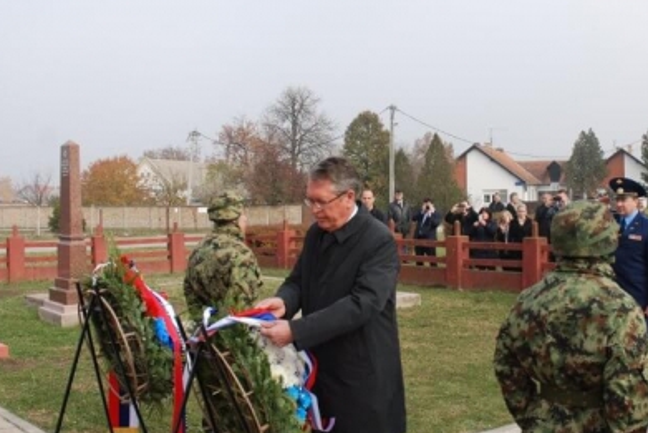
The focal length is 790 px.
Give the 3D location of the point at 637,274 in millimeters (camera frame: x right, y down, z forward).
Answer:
(2832, 530, 6920)

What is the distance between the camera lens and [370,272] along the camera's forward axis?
334 cm

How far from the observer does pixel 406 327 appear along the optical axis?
11.6 meters

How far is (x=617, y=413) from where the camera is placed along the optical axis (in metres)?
2.71

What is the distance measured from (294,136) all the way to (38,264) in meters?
35.4

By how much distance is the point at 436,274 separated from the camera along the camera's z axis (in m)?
16.4

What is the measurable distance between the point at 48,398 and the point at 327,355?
5247 millimetres

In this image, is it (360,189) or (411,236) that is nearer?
(360,189)

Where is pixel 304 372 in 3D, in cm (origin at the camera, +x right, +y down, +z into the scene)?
(-8, 67, 344)

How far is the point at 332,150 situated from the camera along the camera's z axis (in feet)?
175

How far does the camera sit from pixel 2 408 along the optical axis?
7.42 meters

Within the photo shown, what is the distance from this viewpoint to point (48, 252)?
2167 centimetres

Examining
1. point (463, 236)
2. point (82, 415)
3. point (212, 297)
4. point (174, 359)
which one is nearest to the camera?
point (174, 359)

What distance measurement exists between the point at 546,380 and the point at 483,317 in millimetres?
9531

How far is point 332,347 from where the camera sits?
3385mm

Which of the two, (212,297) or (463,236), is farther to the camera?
(463,236)

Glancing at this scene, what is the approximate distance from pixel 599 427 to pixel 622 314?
424 millimetres

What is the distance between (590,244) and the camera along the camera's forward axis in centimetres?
292

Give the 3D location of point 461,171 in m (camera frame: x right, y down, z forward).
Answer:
(11.64, -3.78, 65.83)

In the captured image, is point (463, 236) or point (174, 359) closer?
point (174, 359)

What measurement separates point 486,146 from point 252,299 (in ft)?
201

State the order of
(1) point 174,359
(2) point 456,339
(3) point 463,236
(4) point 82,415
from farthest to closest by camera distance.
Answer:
(3) point 463,236 → (2) point 456,339 → (4) point 82,415 → (1) point 174,359

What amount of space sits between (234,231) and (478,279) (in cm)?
1068
